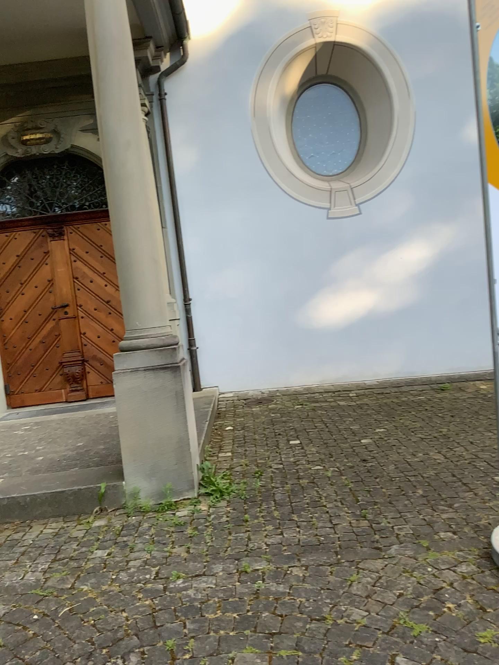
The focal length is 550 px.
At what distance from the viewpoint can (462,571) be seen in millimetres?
2244

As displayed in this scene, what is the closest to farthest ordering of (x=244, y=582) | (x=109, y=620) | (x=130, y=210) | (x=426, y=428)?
(x=109, y=620) → (x=244, y=582) → (x=130, y=210) → (x=426, y=428)

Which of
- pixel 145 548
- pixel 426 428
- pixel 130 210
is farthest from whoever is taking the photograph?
pixel 426 428

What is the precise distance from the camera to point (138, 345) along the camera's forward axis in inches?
132

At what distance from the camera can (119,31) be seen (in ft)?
11.0

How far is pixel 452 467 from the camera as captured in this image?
3.47 meters

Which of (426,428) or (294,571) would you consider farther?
(426,428)

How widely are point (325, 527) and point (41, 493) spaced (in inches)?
70.2

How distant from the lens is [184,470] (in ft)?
11.1

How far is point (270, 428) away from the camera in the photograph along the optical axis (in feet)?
16.3

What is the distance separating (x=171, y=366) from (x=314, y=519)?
121cm

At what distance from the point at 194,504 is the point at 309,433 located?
1.68 m

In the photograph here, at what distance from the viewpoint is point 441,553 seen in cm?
240

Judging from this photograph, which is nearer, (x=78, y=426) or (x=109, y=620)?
(x=109, y=620)

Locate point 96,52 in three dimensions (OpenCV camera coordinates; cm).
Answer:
(-91, -164, 332)

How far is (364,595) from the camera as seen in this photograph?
84.1 inches

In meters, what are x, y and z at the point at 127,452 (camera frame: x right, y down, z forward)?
(-0.72, 0.76, 3.31)

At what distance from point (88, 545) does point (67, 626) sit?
2.31ft

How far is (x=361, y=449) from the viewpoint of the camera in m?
4.04

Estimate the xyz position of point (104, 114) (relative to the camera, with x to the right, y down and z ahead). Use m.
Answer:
(-0.88, -1.28, 3.35)

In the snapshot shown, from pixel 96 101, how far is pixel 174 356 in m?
1.62

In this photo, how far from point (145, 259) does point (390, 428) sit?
252 centimetres
